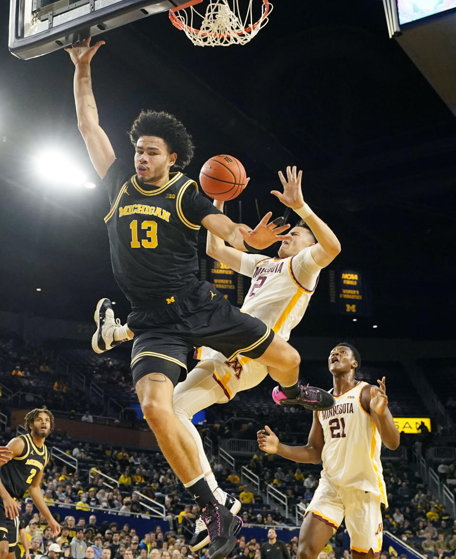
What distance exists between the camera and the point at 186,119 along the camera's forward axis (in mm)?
14931

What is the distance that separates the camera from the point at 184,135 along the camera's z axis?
460cm

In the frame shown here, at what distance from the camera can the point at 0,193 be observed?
60.0ft

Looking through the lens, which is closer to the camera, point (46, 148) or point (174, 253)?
point (174, 253)

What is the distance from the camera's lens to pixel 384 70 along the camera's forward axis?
44.1 feet

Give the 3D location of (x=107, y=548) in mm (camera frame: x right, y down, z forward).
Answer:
(-1945, 4353, 10103)

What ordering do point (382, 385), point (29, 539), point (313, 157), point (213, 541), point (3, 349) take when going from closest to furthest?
point (213, 541), point (382, 385), point (29, 539), point (313, 157), point (3, 349)

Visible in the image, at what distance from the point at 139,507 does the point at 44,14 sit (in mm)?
12673

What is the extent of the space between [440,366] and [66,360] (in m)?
16.9

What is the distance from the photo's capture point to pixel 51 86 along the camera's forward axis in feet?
41.2

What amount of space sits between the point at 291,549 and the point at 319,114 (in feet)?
34.4

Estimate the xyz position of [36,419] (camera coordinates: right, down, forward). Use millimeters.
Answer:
(-2091, 1537, 6836)

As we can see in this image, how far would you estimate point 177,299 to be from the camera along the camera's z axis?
4198mm

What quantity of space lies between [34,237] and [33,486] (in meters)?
15.4

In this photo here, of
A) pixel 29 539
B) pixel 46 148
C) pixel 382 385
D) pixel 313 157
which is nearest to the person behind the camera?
pixel 382 385

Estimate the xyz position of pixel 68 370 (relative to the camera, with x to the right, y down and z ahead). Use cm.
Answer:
(-628, 360, 2464)

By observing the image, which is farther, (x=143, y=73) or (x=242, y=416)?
(x=242, y=416)

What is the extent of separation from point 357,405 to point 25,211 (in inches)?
636

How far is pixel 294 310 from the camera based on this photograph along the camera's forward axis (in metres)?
5.45

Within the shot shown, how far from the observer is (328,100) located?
15477 mm

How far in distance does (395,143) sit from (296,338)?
14540mm

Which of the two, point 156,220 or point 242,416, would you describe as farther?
point 242,416

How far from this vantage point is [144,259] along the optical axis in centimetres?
420
